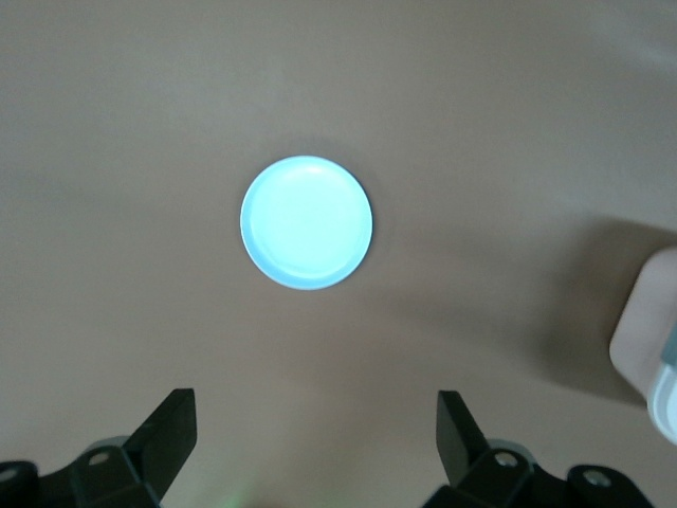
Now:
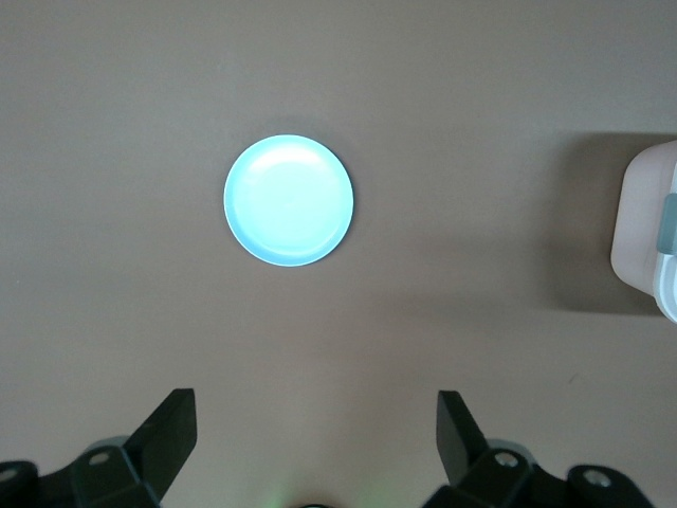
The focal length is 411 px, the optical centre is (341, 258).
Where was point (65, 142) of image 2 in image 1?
[90, 115]
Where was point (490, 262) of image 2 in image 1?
[491, 323]
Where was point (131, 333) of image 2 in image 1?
[122, 318]
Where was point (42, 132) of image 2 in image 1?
[69, 100]
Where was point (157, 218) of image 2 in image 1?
[170, 211]
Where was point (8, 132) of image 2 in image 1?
[35, 93]
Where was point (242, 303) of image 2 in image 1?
[239, 311]
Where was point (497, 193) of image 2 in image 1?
[514, 258]
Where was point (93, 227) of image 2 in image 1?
[104, 205]
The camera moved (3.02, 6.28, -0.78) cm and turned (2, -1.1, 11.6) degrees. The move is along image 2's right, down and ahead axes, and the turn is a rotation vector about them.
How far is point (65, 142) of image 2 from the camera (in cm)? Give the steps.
Match in image 1: (90, 115)
Lens distortion: small
Corrected for the turn = (90, 115) rotated by (-2, 1.1, -11.6) degrees = (81, 184)
Shift in y = 184 − 142 = 42 px
Pixels from centre = 184 − 258 = -74 px
Depth = (focal length × move down − pixels from centre × move ahead) ÷ shift = (411 × 6.28 − (-74) × (-0.78)) ÷ 42 = (2581.08 − 57.72) ÷ 42 = 2523.36 ÷ 42 = 60.1 cm
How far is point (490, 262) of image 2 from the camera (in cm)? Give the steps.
Match in image 1: (491, 323)
Lens distortion: small
Corrected for the turn = (491, 323) rotated by (-2, 1.1, -11.6) degrees = (512, 305)
Shift in y = 305 − 262 = 43 px
Pixels from centre = 305 − 258 = 47 px
Depth = (focal length × move down − pixels from centre × move ahead) ÷ shift = (411 × 6.28 − 47 × (-0.78)) ÷ 43 = (2581.08 − (-36.66)) ÷ 43 = 2617.74 ÷ 43 = 60.9 cm
